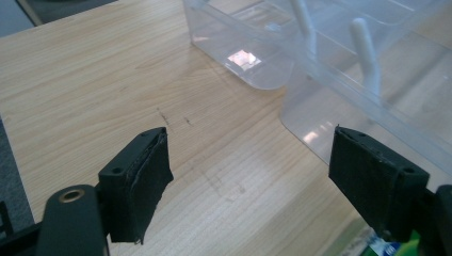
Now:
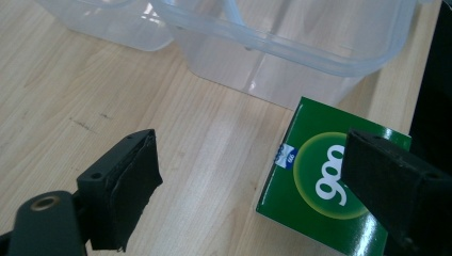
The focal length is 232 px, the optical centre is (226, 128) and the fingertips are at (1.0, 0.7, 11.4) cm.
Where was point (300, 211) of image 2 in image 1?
out of view
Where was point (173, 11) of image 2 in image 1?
[312, 59]
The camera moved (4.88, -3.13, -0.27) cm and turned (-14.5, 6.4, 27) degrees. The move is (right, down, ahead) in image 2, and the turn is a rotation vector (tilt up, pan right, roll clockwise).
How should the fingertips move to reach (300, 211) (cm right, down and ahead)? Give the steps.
In image 1: out of view, so can't triangulate
Depth by eye: about 14.1 cm
Right of the camera = (x - centre x) * depth / focal length = (300 - 226) * 14.1 / 232 = 4.5 cm
Down from the camera = (y - centre y) * depth / focal length = (211 - 128) * 14.1 / 232 = 5.0 cm
Offset = (right, down, depth) - fingertips = (4.5, 5.0, 14.1) - (1.0, 0.7, 11.4) = (3.5, 4.3, 2.7) cm
Would closing now pinch that exact spot? no
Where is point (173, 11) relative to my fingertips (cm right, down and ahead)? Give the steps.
In image 1: (312, 59)
Lens distortion: small
With the camera's turn undone = (312, 59) rotated by (14.5, -6.4, -27) degrees = (235, -37)
Parallax in x = 235 - 173 = 62 px
Pixels from centre = 235 - 226 = 9 px
Depth = (focal length * move right - pixels from centre * move ahead) / parallax = (232 * 4.88 - 9 * (-0.27)) / 62 = (1132.16 - (-2.43)) / 62 = 1134.59 / 62 = 18.3 cm
Right of the camera = (x - centre x) * depth / focal length = (173 - 226) * 18.3 / 232 = -4.2 cm
Down from the camera = (y - centre y) * depth / focal length = (11 - 128) * 18.3 / 232 = -9.2 cm
Offset = (right, down, depth) - fingertips = (-4.2, -9.2, 18.3) - (1.0, 0.7, 11.4) = (-5.2, -9.9, 6.9) cm
Would closing now pinch that exact spot? no
